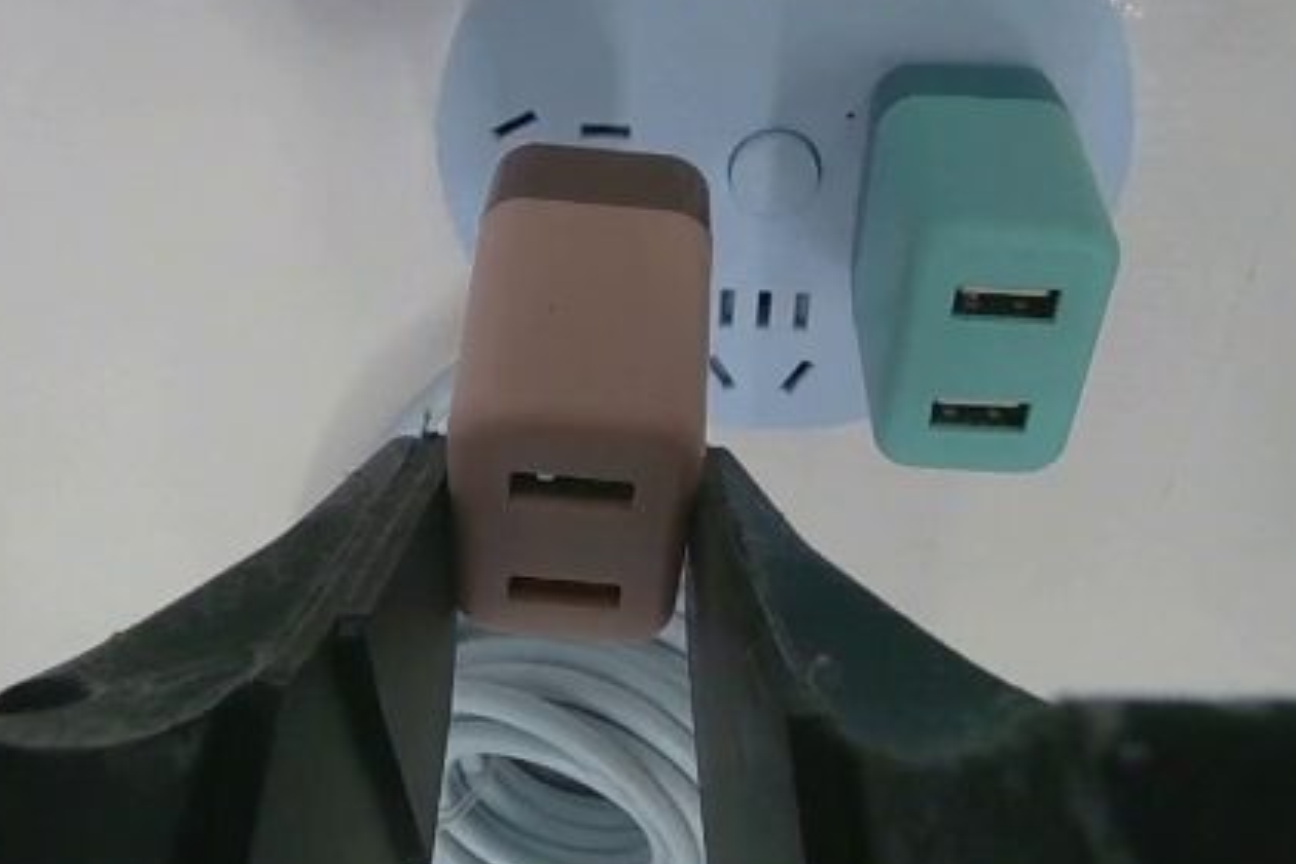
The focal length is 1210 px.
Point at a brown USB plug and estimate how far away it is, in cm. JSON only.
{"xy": [581, 374], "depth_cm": 12.2}
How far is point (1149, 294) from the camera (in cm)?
23.3
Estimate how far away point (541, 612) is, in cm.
13.3
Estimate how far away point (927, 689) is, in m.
0.07
